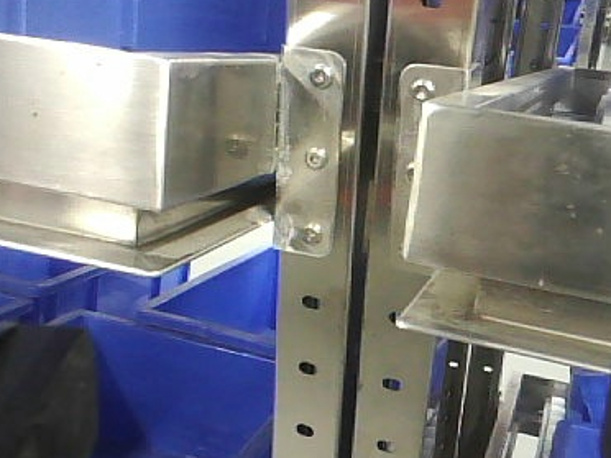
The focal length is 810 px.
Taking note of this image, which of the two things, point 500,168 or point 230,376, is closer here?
point 500,168

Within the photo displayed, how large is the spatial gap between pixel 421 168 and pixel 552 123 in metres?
0.06

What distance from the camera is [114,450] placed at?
0.96 meters

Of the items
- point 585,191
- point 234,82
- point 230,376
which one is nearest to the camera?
point 585,191

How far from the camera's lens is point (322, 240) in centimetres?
47.7

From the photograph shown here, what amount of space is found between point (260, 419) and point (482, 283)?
638 millimetres

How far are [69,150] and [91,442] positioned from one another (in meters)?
0.28

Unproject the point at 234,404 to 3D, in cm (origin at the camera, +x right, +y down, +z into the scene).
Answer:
(-8.1, 19.9, 93.4)

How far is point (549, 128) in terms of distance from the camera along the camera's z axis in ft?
1.04

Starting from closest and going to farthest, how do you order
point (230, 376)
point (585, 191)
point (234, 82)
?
point (585, 191), point (234, 82), point (230, 376)

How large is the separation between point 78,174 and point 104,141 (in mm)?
22

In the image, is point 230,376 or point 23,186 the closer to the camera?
point 23,186

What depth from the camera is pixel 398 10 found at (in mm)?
422

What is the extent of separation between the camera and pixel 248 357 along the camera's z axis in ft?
3.02

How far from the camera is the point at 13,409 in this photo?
0.10 metres

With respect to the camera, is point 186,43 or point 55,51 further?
point 186,43

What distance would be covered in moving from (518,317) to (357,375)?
0.688 ft

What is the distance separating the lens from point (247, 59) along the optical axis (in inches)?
16.77

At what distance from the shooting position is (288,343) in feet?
1.71

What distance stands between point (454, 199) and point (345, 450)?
0.27m

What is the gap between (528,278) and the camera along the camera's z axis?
12.46 inches

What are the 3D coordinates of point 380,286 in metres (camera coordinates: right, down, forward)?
(0.044, 0.034, 0.481)

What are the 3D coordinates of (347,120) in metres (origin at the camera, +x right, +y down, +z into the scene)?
(0.023, -0.060, 0.449)
